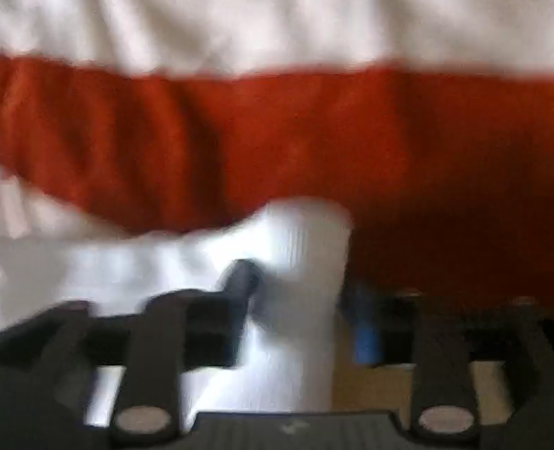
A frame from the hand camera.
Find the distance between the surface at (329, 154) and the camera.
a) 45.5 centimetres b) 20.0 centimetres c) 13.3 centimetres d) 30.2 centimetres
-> b
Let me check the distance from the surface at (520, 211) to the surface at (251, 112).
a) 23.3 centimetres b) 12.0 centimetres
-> b
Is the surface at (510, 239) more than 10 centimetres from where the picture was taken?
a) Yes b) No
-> a
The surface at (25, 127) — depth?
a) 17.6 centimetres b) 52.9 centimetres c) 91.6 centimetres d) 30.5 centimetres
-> d
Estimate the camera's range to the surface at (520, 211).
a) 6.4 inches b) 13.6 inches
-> a
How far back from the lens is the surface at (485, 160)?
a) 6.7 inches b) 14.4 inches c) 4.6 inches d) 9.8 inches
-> a
